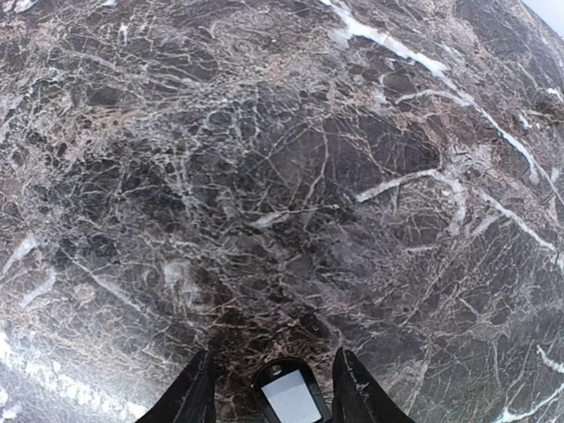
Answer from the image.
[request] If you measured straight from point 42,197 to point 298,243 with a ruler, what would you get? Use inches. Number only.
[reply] 3.9
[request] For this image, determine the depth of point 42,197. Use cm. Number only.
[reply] 9.1
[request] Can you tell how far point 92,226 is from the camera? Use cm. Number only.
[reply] 9.4
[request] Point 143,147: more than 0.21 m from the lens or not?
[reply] no
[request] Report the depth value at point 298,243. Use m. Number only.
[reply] 0.104
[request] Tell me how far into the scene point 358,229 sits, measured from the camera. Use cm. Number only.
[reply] 10.8
